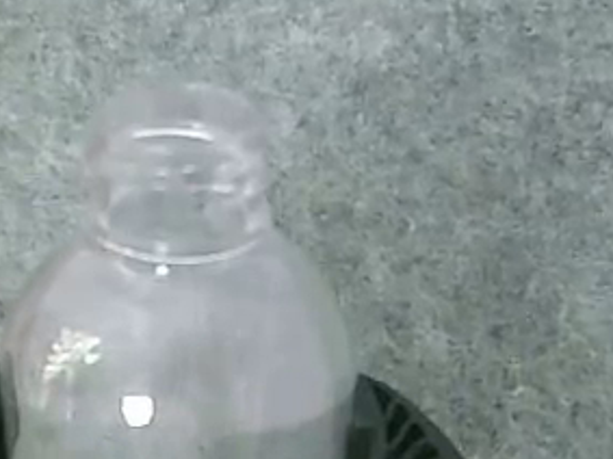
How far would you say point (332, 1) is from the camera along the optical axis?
267 millimetres

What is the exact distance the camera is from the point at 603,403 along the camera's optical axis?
0.238 meters

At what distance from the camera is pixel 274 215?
245 millimetres

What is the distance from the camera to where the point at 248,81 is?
257 mm

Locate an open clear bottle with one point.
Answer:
(174,286)

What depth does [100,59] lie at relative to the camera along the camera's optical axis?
10.02 inches

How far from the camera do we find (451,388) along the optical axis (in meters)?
0.235

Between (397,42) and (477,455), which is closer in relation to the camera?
(477,455)

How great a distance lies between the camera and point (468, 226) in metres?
0.249

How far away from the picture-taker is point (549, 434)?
23.4 cm

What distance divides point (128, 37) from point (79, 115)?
2.6 centimetres

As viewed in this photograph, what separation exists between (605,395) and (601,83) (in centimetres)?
8.2

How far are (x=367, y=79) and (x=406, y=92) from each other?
11 millimetres

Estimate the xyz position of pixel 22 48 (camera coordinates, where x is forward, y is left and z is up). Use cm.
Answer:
(25.3, 7.5, 4.8)

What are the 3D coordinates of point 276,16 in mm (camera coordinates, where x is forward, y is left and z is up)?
(264, 8, 57)

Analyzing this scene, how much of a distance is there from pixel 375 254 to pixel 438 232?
1.7cm

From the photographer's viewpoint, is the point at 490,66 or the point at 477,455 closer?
the point at 477,455
